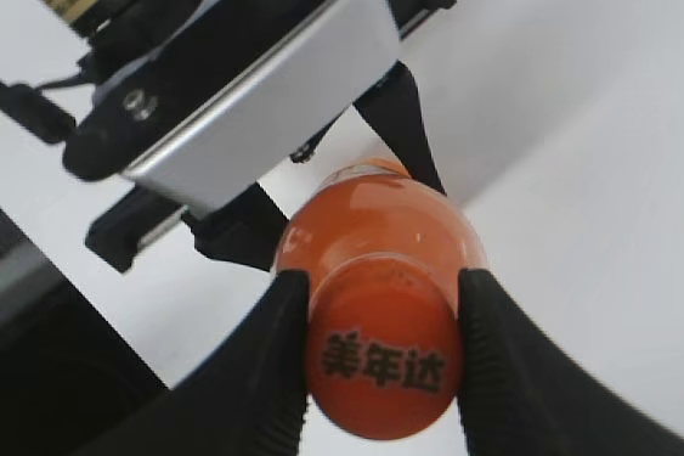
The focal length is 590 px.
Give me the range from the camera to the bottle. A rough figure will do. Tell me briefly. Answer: Somewhere near 14 centimeters.
